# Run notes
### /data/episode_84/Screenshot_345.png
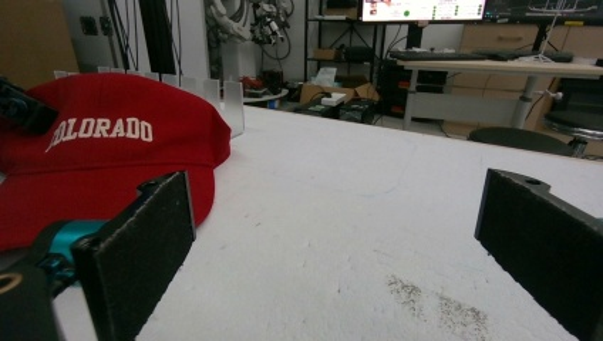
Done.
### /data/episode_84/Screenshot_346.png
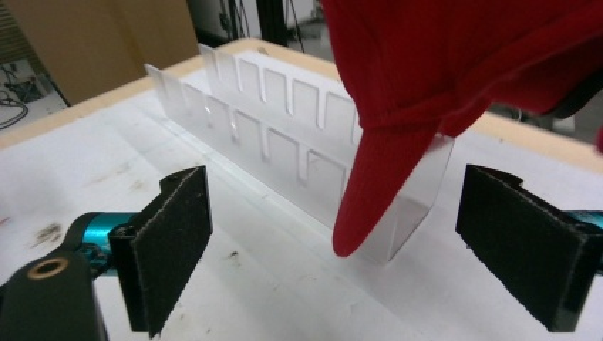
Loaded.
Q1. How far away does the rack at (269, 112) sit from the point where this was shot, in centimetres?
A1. Roughly 32.0 cm

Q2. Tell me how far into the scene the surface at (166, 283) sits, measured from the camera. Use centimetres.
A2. Roughly 7.3 cm

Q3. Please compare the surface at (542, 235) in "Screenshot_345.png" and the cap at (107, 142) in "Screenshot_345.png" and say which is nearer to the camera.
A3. The surface at (542, 235) in "Screenshot_345.png"

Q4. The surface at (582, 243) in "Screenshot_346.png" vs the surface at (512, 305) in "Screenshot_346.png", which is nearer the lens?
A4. The surface at (582, 243) in "Screenshot_346.png"

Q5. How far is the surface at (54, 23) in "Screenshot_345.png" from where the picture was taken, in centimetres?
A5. Roughly 158.2 cm

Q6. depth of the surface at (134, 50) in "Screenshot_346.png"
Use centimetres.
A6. Roughly 155.2 cm

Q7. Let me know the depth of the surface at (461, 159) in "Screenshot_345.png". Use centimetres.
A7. Roughly 34.1 cm

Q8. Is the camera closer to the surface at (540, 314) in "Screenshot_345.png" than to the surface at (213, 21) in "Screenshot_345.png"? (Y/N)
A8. Y

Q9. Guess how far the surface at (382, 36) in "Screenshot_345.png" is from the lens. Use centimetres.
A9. Roughly 294.3 cm

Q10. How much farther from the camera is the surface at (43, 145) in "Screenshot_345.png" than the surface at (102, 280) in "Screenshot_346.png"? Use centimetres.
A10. 4.3 cm

